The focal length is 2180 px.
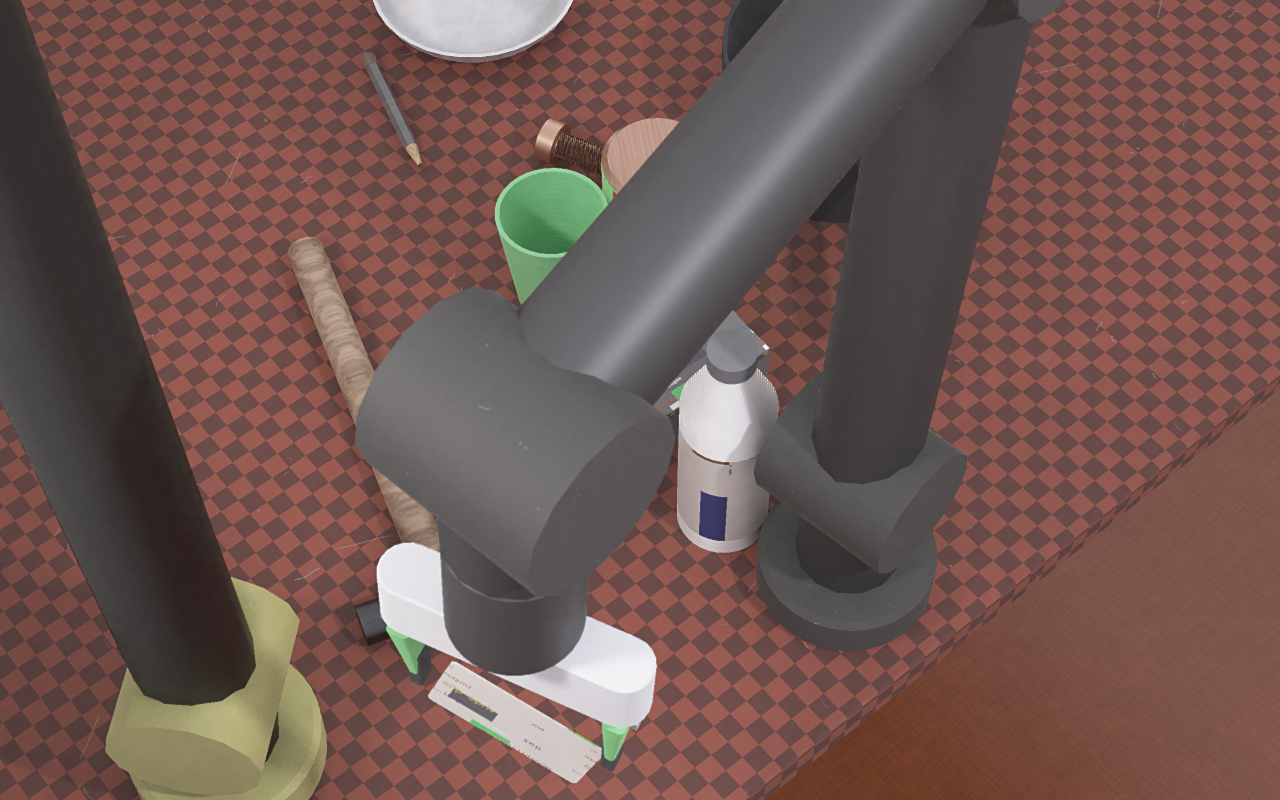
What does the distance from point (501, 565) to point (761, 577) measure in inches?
21.33

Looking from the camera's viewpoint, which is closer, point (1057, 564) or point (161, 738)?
point (161, 738)

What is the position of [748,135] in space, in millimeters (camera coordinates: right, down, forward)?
(43, -104, 860)

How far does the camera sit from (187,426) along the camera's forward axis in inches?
57.24

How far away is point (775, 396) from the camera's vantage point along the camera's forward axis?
1307 millimetres

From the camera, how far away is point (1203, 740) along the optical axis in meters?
2.21

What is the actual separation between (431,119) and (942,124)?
0.67 meters

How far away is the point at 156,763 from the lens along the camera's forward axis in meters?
1.22

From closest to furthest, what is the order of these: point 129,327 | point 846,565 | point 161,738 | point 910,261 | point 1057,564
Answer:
point 129,327
point 910,261
point 161,738
point 846,565
point 1057,564

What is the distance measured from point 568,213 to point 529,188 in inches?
1.43

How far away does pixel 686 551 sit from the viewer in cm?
140.1

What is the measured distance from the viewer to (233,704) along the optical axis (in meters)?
1.20

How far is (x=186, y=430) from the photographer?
1.45m

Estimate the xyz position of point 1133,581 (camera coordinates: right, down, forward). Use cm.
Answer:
(52.2, 19.2, 230.6)

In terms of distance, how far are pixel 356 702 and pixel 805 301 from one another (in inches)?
16.53

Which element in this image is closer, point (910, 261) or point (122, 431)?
point (122, 431)

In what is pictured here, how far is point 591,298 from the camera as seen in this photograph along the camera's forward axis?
0.84 metres
